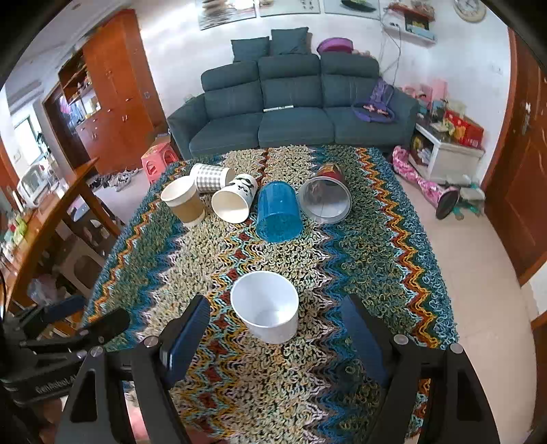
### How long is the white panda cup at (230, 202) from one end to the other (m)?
Looks like 0.10 metres.

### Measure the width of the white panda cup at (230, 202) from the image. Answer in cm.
Probably around 6 centimetres.

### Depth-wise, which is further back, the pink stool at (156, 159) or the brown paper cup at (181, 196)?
The pink stool lies farther out.

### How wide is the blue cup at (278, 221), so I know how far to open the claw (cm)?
I'd put it at 6 centimetres.

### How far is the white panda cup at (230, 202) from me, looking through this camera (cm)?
Its depth is about 37 centimetres.

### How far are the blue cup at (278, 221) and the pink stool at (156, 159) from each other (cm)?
I'd say 190 centimetres.

